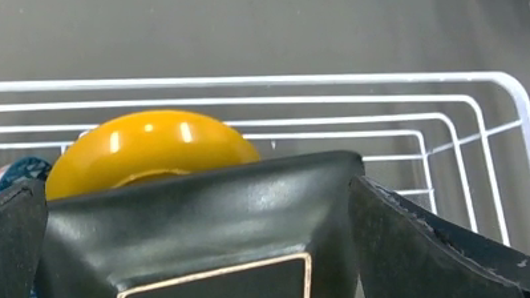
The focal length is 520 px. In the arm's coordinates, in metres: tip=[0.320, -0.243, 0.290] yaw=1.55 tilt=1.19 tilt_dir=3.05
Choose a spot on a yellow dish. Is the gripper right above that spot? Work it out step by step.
Yellow dish: pixel (148, 145)
Going straight down, the gripper lands at: (156, 234)
Offset right in the picture ≈ -0.003 m
Offset up in the picture ≈ 0.056 m
Picture right, in the arm's axes = (cos(yaw), sin(yaw)) = (cos(1.55), sin(1.55)) = (0.021, 1.000)
Picture up, in the arm's axes = (-sin(yaw), cos(yaw)) = (-1.000, 0.021)
Move = offset right × picture right + offset up × picture up = -0.003 × (0.021, 1.000) + 0.056 × (-1.000, 0.021) = (-0.056, -0.002) m
Target = tip + move = (0.320, -0.243) + (-0.056, -0.002) = (0.264, -0.245) m
Distance to move = √((-0.056)² + (-0.002)²) = 0.056 m
Lined up (within 0.02 m)? 0.056 ≥ 0.02, so no
